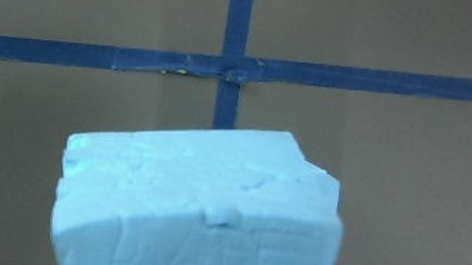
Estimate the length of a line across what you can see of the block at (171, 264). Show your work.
Physical size: about 5.8 cm
Opposite edges: (59, 264), (333, 264)
Size in pixels = 333 - 59 = 274 px
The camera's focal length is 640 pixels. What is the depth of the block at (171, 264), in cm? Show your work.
Distance from the camera = focal length * physical size / size in pixels = 640 * 5.8 / 274 = 13.5 cm
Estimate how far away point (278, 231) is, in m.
0.133
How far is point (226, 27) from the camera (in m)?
0.274
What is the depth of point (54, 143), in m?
0.273
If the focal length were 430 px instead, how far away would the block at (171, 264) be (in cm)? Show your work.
Distance from the camera = focal length * physical size / size in pixels = 430 * 5.8 / 274 = 9.1 cm
